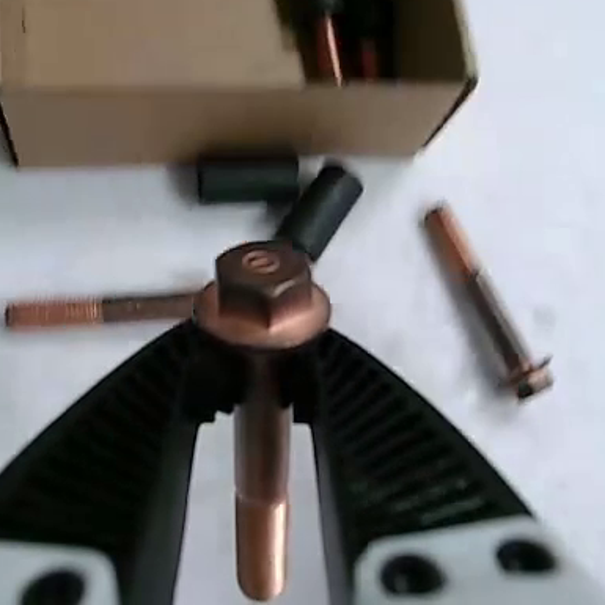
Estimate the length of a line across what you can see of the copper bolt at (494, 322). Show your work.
True span ≈ 7.3 cm
Opposite edges: (426, 218), (539, 390)
Span in pixels = √((539 − 426)² + (390 − 218)²) = 206 px
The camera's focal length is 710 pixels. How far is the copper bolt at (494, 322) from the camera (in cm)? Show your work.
Depth = focal length × true span / span in pixels = 710 × 7.3 / 206 = 25.2 cm
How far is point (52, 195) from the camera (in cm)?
24.6
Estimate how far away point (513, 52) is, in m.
0.308
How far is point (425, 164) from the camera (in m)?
0.281
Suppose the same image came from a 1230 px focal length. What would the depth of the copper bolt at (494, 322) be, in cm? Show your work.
Depth = focal length × true span / span in pixels = 1230 × 7.3 / 206 = 43.6 cm
